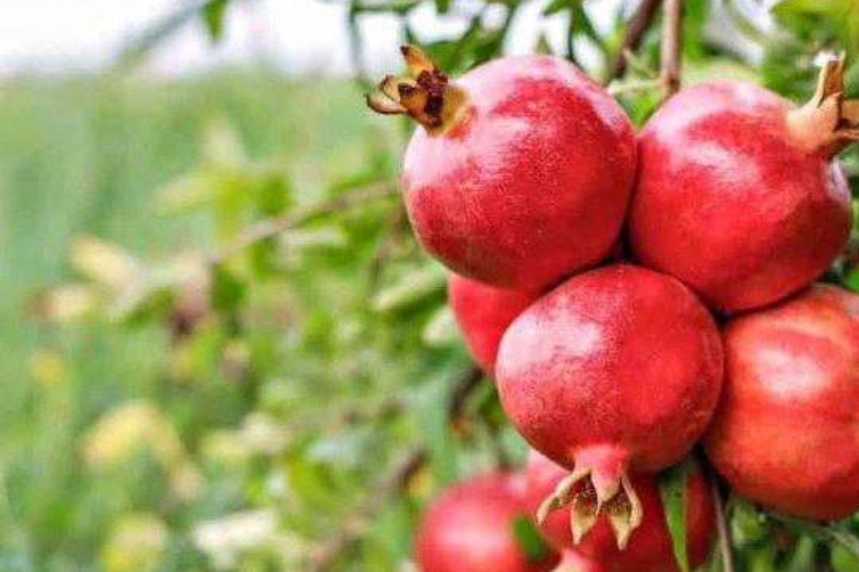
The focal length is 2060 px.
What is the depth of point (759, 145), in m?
0.726
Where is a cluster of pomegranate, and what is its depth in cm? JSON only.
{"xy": [646, 321], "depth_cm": 70.7}
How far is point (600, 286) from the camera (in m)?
0.717
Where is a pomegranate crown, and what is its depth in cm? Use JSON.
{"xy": [834, 117], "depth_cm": 72.3}
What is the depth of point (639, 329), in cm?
70.4
